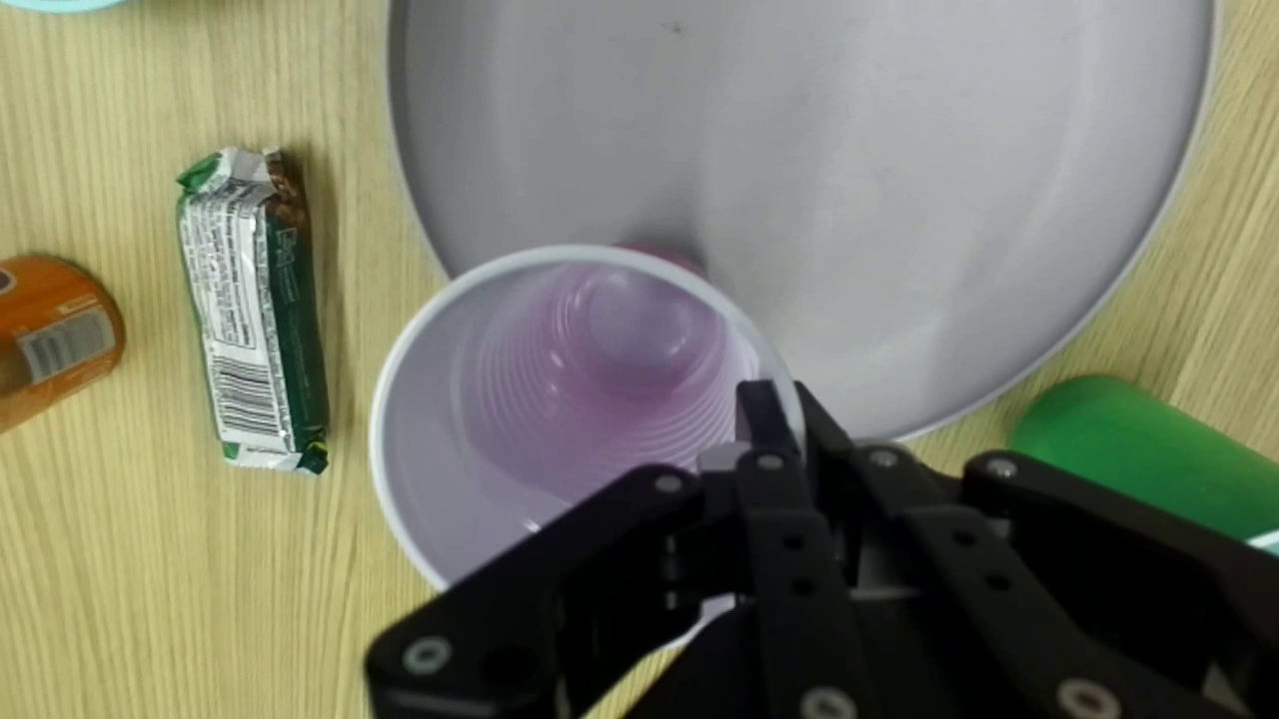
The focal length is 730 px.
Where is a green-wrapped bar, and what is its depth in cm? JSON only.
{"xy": [256, 309], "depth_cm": 26.4}
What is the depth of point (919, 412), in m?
0.292
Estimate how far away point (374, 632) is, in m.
0.355
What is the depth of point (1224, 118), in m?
0.246
